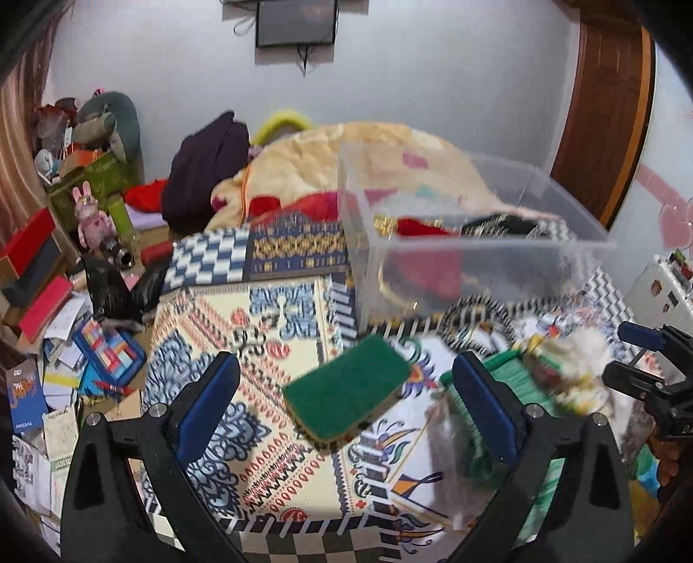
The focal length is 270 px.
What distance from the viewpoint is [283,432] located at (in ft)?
0.430

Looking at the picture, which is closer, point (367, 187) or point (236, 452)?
point (236, 452)

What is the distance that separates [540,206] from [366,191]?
22.6cm

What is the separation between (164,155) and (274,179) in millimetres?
1193

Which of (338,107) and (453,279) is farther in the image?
(338,107)

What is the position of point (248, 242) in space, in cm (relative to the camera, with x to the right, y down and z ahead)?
(-9.6, -3.6, 24.5)

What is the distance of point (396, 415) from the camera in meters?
0.141

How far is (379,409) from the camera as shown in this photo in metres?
0.143

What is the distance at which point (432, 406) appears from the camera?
144 millimetres

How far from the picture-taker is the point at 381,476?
115 mm

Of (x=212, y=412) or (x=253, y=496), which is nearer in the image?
(x=212, y=412)

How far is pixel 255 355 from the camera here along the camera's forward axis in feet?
0.542

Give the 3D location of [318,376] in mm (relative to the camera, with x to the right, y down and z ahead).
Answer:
(-14, 49, 129)

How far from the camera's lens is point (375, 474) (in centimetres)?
11.5

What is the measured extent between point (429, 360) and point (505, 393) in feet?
0.305

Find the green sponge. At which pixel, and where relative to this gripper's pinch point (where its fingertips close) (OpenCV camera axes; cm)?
[347, 388], offset (0.0, 2.0, -0.5)

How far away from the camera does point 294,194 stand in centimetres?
57.9

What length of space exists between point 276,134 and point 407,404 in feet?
4.985

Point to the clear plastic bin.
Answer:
(477,256)
